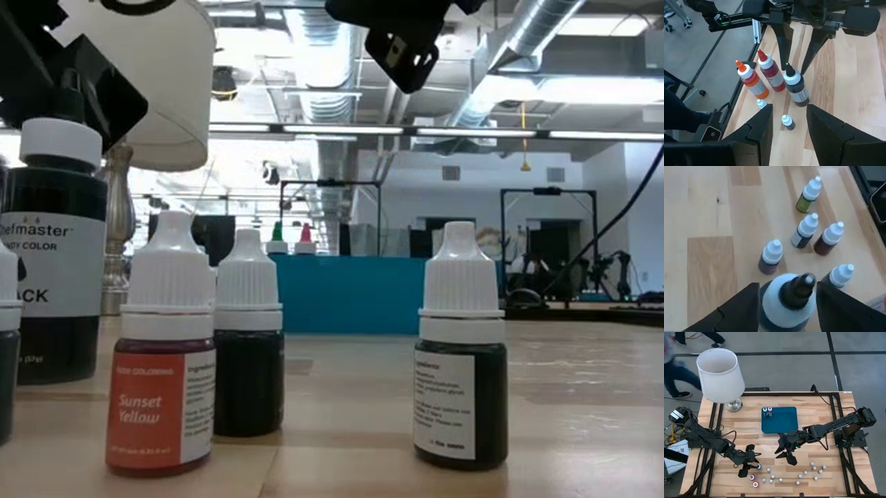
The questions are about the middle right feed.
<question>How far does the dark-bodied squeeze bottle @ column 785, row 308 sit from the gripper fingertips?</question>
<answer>Roughly 0.008 meters.</answer>
